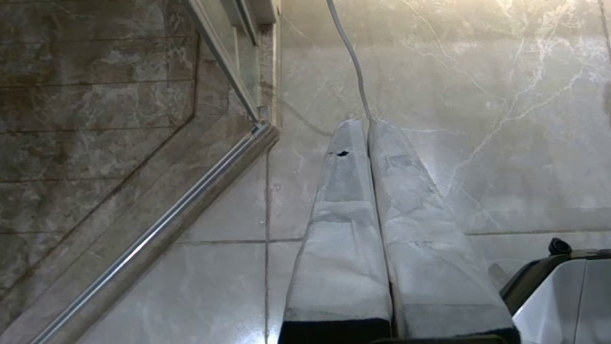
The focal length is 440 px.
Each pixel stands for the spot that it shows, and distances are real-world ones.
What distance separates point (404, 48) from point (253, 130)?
28.7cm

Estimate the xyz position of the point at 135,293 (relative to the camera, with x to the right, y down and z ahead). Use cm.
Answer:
(-24.4, 17.4, 63.0)

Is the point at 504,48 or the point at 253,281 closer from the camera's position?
the point at 253,281

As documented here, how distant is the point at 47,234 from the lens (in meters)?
0.639

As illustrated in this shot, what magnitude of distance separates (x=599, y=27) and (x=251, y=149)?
61.7cm

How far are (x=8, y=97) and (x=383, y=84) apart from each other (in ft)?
1.950

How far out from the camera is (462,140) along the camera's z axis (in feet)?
2.183

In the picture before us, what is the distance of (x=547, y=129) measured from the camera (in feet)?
2.169

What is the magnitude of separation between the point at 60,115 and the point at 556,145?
77.4cm

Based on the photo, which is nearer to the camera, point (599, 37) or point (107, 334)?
point (107, 334)

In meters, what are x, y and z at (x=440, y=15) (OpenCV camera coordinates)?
(0.226, -0.264, 0.712)

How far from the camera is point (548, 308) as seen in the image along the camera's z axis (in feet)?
1.270

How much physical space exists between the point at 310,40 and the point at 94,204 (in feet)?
1.378

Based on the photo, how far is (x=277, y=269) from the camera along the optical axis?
24.92 inches

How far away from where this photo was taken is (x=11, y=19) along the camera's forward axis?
28.65 inches

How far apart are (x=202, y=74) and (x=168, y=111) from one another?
8.0 centimetres

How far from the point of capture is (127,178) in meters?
0.654

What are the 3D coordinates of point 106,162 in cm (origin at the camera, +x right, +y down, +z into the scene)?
(-30.0, -1.4, 65.9)

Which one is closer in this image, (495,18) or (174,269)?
(174,269)

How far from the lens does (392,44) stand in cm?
70.6

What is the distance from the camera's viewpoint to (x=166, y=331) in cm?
61.7
